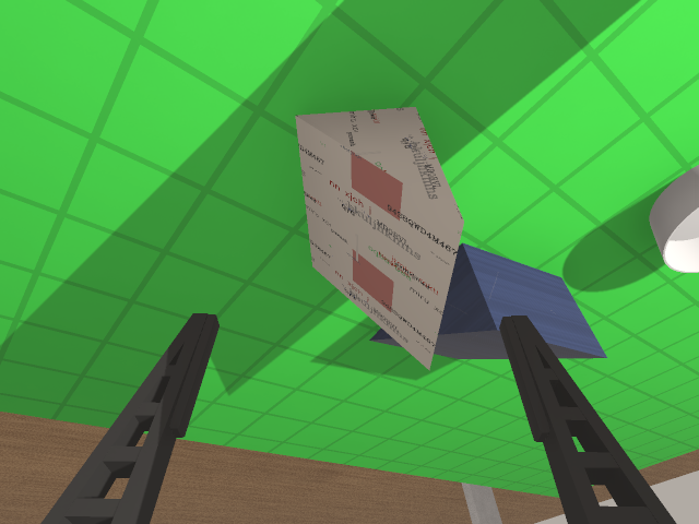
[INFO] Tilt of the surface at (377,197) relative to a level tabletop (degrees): 55
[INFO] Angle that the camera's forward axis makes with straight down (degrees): 48
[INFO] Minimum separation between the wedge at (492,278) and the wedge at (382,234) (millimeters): 27
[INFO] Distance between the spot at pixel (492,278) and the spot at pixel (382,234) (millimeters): 95
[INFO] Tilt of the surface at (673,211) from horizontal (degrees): 76
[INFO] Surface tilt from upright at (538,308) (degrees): 0
